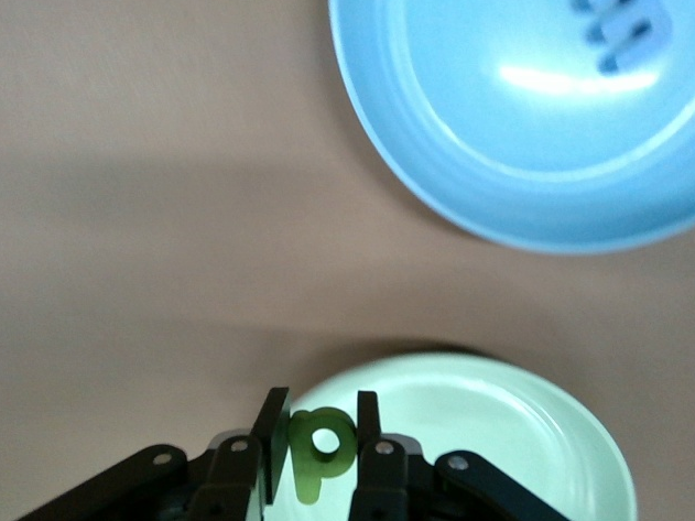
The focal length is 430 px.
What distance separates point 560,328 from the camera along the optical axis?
21.3 cm

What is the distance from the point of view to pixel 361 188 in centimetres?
20.2

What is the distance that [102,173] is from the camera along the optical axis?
8.13 inches

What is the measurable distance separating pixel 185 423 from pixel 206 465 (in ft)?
0.440

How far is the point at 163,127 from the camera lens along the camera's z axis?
0.200 meters

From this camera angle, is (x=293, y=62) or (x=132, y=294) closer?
(x=293, y=62)

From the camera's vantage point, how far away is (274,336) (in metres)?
0.223

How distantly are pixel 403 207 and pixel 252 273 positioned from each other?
8.2 centimetres

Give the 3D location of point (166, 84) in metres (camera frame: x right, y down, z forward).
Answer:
(-0.082, -0.080, 0.195)

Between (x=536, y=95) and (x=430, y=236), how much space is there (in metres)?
0.077

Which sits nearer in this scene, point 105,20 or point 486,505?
point 486,505

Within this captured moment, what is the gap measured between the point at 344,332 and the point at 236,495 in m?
0.130

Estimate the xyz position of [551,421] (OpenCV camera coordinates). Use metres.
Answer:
(0.104, 0.082, 0.215)

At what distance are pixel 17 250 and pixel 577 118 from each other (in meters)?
0.280

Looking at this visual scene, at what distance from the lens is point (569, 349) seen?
0.708ft

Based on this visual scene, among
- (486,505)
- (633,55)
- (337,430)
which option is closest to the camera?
(486,505)

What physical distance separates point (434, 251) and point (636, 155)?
98 millimetres

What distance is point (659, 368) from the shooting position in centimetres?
21.5

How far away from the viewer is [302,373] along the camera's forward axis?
0.227 metres

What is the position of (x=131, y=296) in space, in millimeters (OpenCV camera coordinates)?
(-113, 19, 222)

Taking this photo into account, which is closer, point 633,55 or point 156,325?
point 633,55

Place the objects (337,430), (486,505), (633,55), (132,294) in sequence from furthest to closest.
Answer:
(132,294) → (633,55) → (337,430) → (486,505)

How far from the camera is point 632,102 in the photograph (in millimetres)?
184
